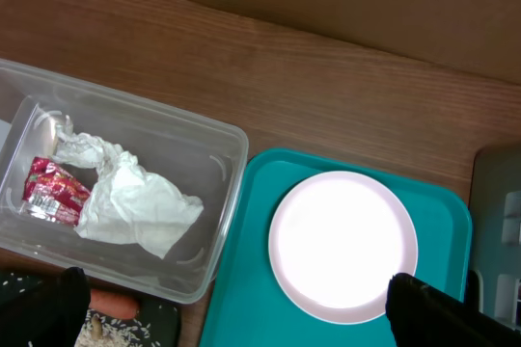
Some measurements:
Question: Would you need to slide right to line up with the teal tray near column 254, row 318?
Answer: yes

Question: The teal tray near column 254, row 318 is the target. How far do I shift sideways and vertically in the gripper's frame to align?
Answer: In the end effector's frame, pointing the fingers straight at the teal tray near column 254, row 318 calls for a shift of 1.9 cm right and 26.4 cm down.

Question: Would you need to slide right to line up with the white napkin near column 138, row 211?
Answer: no

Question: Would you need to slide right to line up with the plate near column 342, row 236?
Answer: yes

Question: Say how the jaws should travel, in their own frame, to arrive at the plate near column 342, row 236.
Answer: Measured from the fingertips in gripper coordinates, the plate near column 342, row 236 lies 13.3 cm right, 18.0 cm down and 25.9 cm forward.

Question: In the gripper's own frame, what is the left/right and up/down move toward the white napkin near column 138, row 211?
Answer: The gripper should go 12.1 cm left and 13.4 cm down.

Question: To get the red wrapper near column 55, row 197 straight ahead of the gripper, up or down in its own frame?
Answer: To aim directly at the red wrapper near column 55, row 197, the end effector must shift, in its own frame, down.

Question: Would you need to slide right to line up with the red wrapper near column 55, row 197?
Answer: no

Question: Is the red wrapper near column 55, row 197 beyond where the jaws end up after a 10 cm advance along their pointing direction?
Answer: yes

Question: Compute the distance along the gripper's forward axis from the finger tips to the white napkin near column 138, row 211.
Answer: The white napkin near column 138, row 211 is 24.7 cm ahead.

